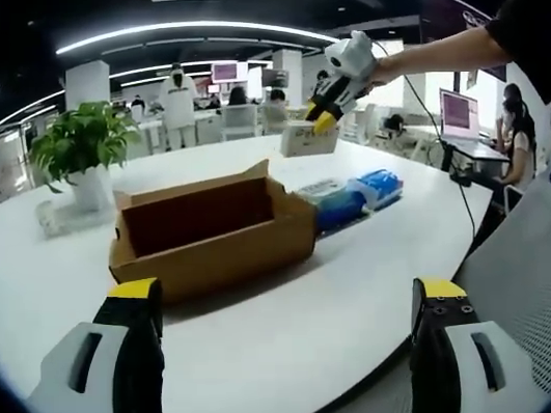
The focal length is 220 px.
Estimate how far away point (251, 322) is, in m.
0.23
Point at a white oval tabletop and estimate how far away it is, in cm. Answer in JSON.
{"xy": [285, 311], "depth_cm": 24.5}
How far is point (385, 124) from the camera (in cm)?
425.5
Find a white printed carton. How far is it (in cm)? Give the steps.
Position in the image: (307, 137)
Edge pixels: (309, 122), (309, 155)
Apparent size = 155 − 122 = 33 px
Real size ≈ 6.4 cm
Distance from the camera = focal length × real size / apparent size = 220 × 6.4 / 33 = 42.7 cm
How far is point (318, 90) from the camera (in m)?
0.41
